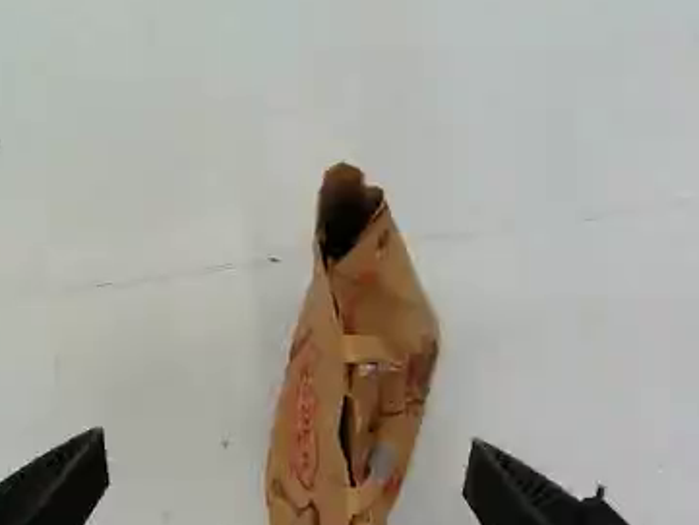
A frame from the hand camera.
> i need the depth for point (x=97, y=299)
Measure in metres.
Approximately 0.732 metres.
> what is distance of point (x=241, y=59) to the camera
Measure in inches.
That's 31.5 inches.
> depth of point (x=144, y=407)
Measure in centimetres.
Estimated at 68.7 centimetres.
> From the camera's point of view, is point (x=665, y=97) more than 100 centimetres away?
no
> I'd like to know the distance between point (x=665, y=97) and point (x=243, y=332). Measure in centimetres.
Around 68.2 centimetres, point to point.
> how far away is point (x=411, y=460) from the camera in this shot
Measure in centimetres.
64.8 centimetres, roughly.
